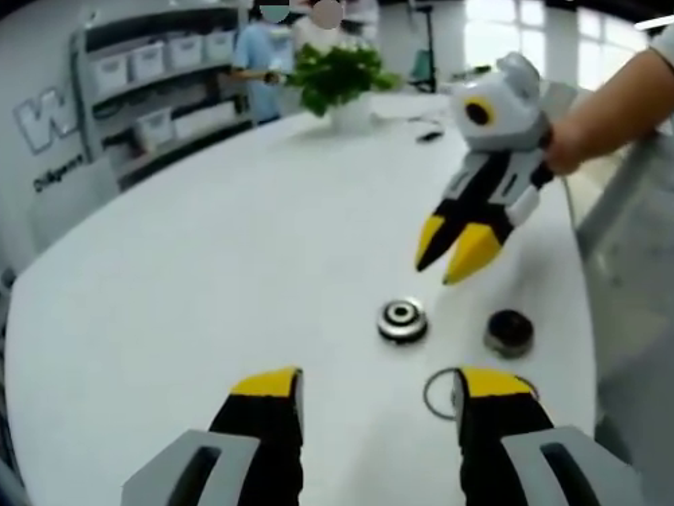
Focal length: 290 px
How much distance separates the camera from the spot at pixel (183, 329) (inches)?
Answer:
10.6
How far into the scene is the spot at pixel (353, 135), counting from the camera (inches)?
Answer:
32.4
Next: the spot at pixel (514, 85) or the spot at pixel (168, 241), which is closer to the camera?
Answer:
spot at pixel (514, 85)
